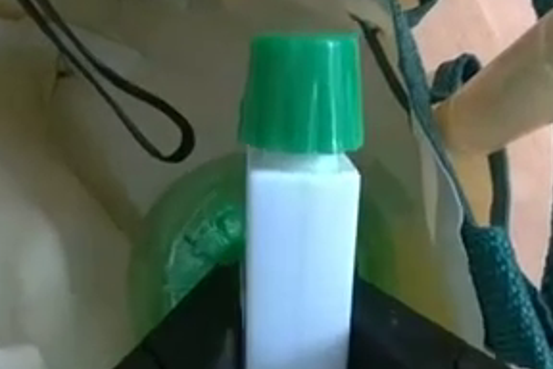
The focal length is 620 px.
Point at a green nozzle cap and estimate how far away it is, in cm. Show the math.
Position in the image: (302, 112)
Endpoints: (300, 35), (300, 152)
Size in pixels = 152 − 35 = 117 px
Actual size ≈ 1.4 cm
Depth = focal length × actual size ÷ size in pixels = 620 × 1.4 ÷ 117 = 7.4 cm
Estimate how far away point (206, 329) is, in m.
0.079
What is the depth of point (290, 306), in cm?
8.2
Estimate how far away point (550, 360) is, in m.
0.118
